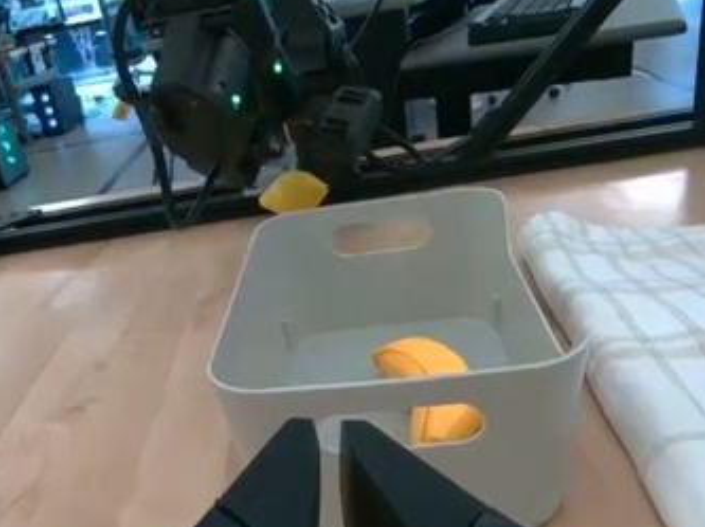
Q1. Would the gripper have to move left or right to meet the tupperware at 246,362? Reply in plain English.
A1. In this image, the tupperware at 246,362 sits on the gripper's left.

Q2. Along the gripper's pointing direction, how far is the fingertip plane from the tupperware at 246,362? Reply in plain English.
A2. For the fingertips to be even with the tupperware at 246,362, the arm must advance 21.0 centimetres.

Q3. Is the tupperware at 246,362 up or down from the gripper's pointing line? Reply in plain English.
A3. For pointing at the tupperware at 246,362, the required vertical shift in the gripper's frame is down.

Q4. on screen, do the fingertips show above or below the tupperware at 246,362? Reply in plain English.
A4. In the image, the fingertips are below the tupperware at 246,362.

